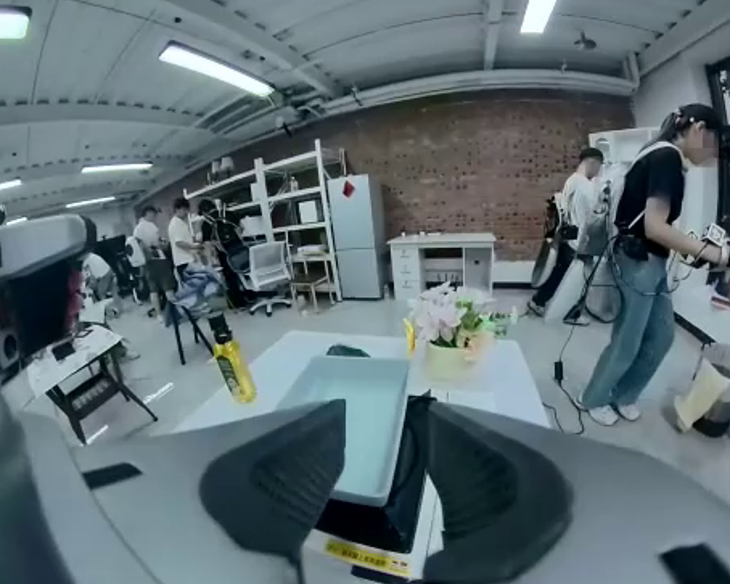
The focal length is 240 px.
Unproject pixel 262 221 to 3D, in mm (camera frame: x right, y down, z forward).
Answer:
(-1490, -1015, 3373)

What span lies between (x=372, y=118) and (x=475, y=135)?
137.6 cm

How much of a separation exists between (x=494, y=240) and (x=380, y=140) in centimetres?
198.4

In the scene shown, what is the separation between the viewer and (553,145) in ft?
7.089

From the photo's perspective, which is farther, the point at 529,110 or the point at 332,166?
the point at 332,166

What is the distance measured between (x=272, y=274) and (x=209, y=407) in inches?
110.01

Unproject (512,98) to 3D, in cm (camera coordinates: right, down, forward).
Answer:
(172.0, -234.0, 215.2)

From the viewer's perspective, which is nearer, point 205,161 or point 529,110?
point 529,110

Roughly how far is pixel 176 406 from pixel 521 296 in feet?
12.050

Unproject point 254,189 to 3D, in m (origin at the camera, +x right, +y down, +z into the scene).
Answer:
(-1.609, -1.470, 3.257)

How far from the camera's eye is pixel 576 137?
6.578ft

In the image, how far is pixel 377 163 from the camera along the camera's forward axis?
3.072 metres

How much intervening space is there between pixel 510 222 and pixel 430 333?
9.684ft

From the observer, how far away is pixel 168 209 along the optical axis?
4.891 m

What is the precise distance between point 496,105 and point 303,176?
282.8 centimetres

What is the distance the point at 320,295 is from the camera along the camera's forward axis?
11.886 feet

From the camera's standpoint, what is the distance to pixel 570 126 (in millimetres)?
1989

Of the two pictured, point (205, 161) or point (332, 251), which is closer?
point (332, 251)

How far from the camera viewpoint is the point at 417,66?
2311 millimetres

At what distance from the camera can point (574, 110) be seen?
6.192 ft

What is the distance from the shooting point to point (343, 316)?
111.53 inches
